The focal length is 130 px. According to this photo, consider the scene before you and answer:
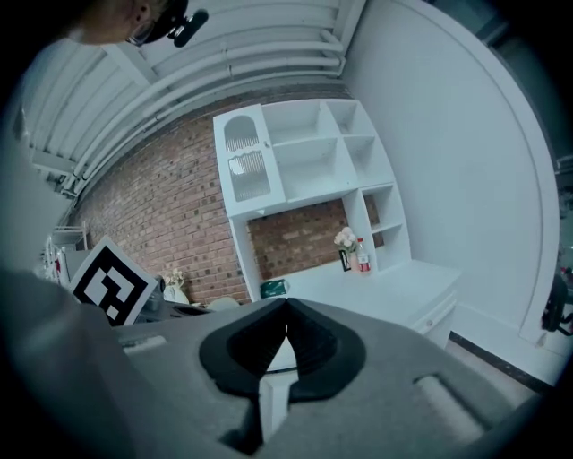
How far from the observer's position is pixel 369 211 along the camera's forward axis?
1.002 metres

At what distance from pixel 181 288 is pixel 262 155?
1.247 m

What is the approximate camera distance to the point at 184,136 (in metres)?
0.980

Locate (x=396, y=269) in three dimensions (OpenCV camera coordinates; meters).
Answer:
(0.664, 0.247, 0.672)

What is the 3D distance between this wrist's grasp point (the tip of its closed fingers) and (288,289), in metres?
0.832

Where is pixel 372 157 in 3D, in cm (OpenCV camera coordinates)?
(62.1, -52.1, 82.4)

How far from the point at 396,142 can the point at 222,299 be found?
1.871m

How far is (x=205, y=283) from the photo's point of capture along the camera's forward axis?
0.969m

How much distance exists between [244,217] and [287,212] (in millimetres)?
344

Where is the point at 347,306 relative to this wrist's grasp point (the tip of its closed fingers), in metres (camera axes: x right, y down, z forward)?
(0.277, 0.290, 0.415)

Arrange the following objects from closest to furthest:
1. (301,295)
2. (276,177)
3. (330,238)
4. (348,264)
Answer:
(276,177) → (301,295) → (348,264) → (330,238)

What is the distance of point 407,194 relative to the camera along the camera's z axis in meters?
0.897

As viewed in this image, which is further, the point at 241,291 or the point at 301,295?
the point at 241,291

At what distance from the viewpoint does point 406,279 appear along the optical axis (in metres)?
0.539

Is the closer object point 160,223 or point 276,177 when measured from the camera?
point 276,177

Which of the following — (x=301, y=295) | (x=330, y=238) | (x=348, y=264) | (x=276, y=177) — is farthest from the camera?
(x=330, y=238)

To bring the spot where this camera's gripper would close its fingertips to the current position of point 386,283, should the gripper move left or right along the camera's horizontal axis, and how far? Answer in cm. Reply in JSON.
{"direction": "right", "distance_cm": 52.1}

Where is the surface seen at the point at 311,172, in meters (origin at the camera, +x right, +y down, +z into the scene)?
(0.178, -0.413, 0.942)

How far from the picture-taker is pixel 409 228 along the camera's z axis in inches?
37.52

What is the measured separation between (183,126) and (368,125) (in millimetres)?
1690

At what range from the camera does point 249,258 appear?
80.8cm

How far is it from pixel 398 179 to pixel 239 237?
4.457 feet

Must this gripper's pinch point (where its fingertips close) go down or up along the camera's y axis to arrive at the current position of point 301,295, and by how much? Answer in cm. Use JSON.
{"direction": "down", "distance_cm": 33.9}

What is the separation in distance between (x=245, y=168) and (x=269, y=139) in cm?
21.3

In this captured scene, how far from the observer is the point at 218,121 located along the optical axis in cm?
66.2

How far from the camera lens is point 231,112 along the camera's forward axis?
2.183 ft

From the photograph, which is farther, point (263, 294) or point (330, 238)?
point (330, 238)
